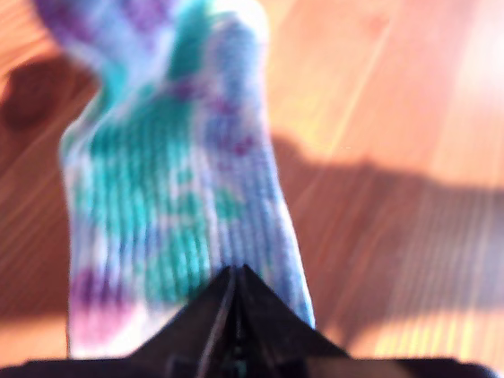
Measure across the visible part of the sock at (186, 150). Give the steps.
True span ≈ 7.5 cm
Endpoints: (62, 164), (270, 141)
Span in the image = √((270 − 62)² + (164 − 141)²) = 209 px
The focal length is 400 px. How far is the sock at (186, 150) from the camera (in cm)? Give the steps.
Depth = focal length × true span ÷ span in the image = 400 × 7.5 ÷ 209 = 14.4 cm
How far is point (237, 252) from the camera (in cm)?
13.4
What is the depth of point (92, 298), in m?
0.122
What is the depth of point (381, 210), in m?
0.174
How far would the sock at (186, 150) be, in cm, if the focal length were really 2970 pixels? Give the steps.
Depth = focal length × true span ÷ span in the image = 2970 × 7.5 ÷ 209 = 106.6 cm
